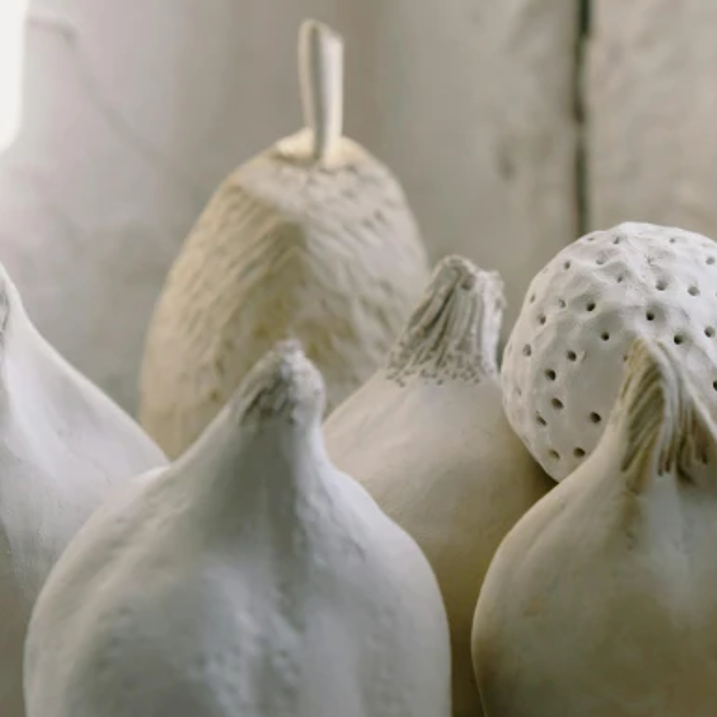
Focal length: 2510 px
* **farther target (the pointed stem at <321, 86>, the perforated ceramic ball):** The pointed stem.
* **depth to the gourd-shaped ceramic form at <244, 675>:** 485mm.
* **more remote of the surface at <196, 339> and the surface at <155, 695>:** The surface at <196, 339>.
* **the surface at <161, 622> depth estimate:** 487mm.
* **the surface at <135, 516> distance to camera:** 506mm.
